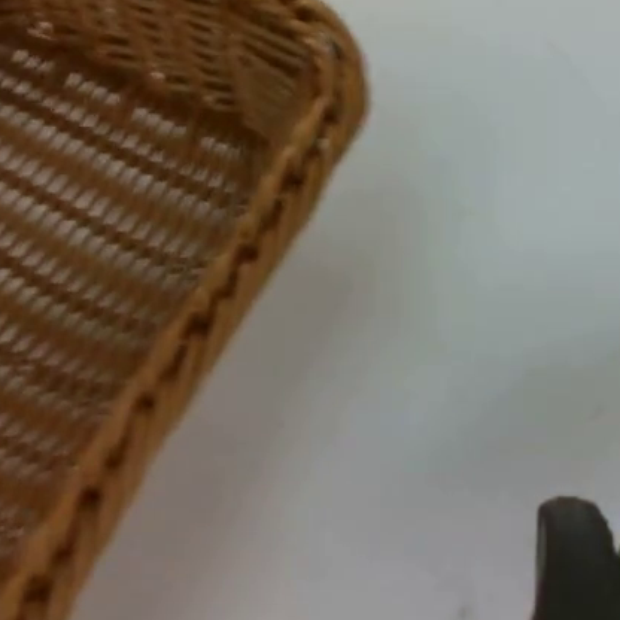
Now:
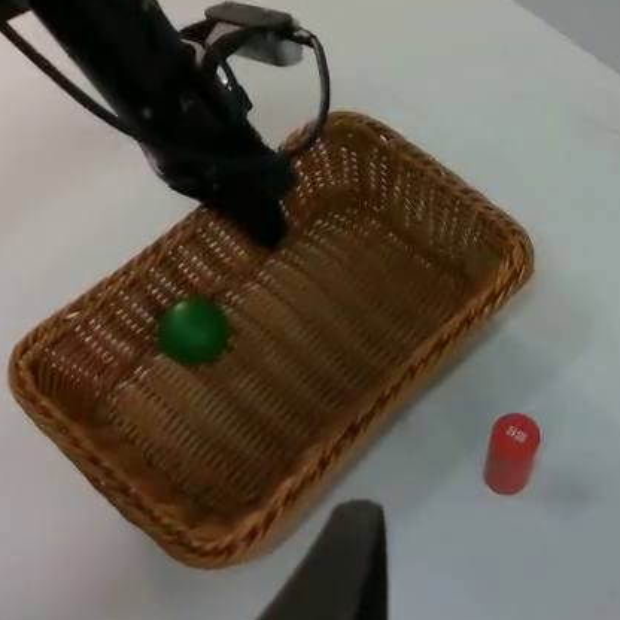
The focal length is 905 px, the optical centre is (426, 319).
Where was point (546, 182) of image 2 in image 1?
out of view
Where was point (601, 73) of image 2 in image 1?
out of view
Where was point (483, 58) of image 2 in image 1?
out of view
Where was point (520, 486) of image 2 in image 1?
out of view
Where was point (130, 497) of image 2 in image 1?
out of view
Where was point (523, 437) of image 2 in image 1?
out of view
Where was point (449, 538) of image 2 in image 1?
out of view
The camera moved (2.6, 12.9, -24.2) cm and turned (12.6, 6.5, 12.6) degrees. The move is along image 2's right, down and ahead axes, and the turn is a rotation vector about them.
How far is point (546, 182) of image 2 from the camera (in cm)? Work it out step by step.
Same point in image 1: out of view, so can't triangulate
Depth ≈ 74.3 cm
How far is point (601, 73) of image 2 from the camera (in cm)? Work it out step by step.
Same point in image 1: out of view, so can't triangulate
Depth ≈ 82.1 cm
